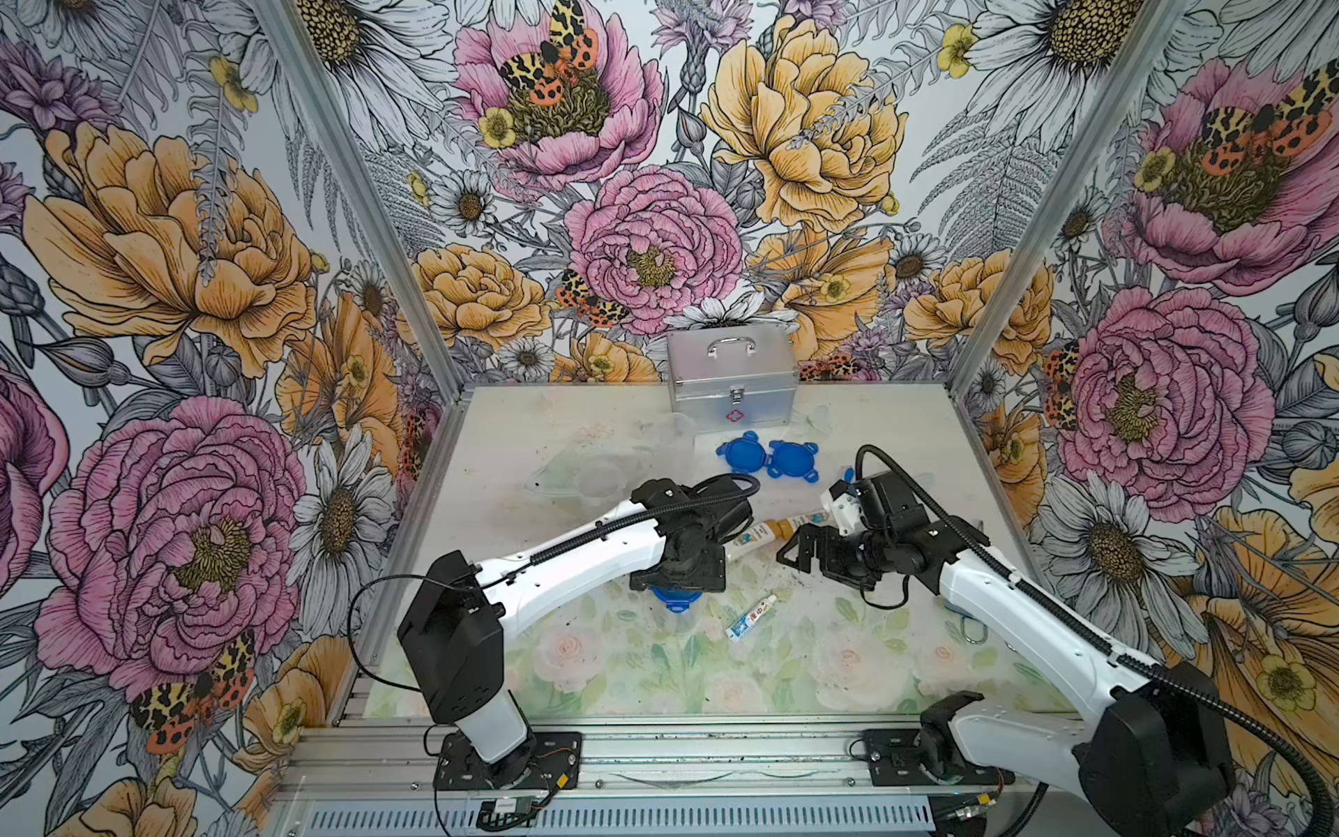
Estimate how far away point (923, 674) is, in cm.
83.3
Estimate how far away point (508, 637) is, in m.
0.46
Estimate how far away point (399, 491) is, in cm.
105.5
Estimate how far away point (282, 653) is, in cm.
74.2
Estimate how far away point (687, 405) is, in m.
1.07
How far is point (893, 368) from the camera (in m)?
1.25
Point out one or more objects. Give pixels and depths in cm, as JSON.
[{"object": "toothpaste tube front", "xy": [739, 626], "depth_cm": 87.2}, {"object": "blue lid", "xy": [790, 458], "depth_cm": 110.2}]
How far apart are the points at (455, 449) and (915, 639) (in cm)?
95.3
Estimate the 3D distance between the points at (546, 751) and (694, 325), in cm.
82.1
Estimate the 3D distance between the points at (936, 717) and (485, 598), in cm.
57.5
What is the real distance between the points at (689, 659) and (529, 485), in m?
0.46
